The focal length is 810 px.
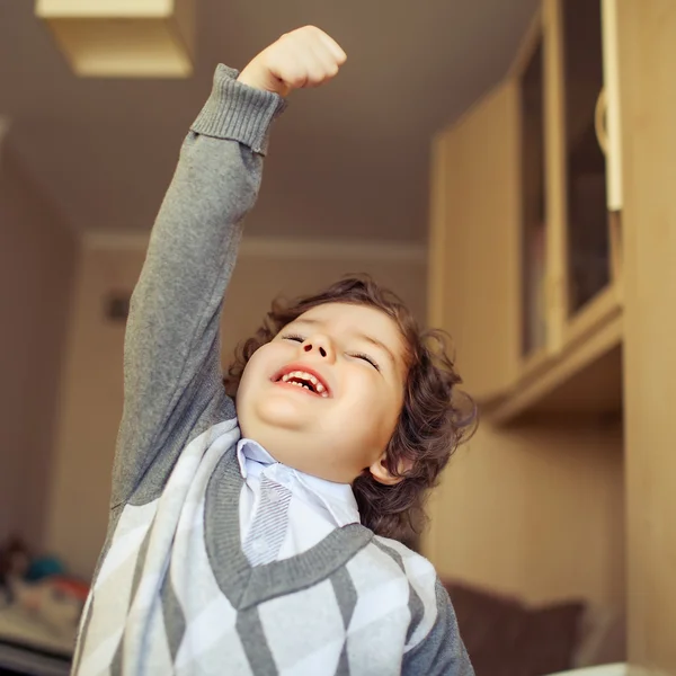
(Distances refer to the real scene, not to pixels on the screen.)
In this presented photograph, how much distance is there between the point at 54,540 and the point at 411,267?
5.28 feet

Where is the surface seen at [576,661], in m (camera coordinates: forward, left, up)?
(1.69, -0.50, -0.67)

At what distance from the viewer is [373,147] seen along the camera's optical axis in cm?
229

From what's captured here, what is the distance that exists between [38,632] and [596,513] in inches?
52.9

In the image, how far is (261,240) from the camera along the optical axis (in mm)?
3037

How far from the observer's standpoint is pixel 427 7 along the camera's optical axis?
170 cm

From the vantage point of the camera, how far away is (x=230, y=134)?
2.23 ft

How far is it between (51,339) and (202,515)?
2.38 m

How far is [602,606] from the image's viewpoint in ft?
6.13

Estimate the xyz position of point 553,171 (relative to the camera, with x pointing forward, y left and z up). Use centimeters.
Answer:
(153, -41, 31)

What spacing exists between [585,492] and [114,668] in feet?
5.54

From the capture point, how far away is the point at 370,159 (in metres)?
2.36

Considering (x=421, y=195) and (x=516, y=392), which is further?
(x=421, y=195)

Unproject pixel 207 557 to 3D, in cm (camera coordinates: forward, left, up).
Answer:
(64, 10, -17)

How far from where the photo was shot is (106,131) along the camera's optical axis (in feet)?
7.46

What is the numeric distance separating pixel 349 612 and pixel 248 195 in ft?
1.15

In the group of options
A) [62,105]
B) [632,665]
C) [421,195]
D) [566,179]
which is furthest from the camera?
[421,195]

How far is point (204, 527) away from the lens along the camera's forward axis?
2.17 feet

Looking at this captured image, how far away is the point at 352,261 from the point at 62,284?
106cm

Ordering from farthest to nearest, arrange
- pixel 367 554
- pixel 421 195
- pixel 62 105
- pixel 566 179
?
pixel 421 195
pixel 62 105
pixel 566 179
pixel 367 554

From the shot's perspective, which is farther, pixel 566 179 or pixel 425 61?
pixel 425 61

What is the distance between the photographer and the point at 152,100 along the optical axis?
6.86 ft

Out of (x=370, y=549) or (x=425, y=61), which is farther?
(x=425, y=61)
